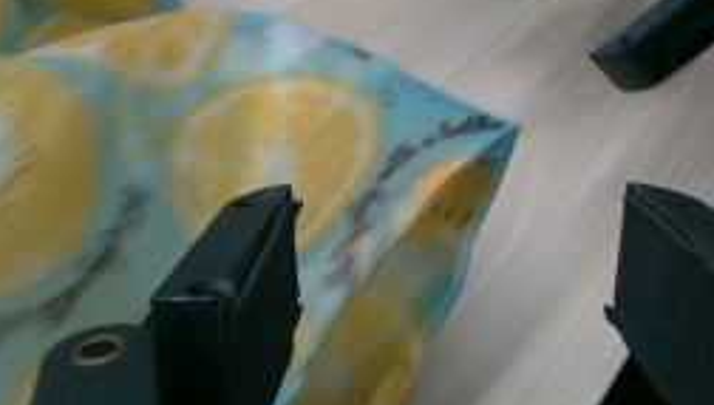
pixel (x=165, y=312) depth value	7.2 cm.
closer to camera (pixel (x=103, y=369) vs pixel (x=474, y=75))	Pixel (x=103, y=369).
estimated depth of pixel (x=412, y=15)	26.9 cm.
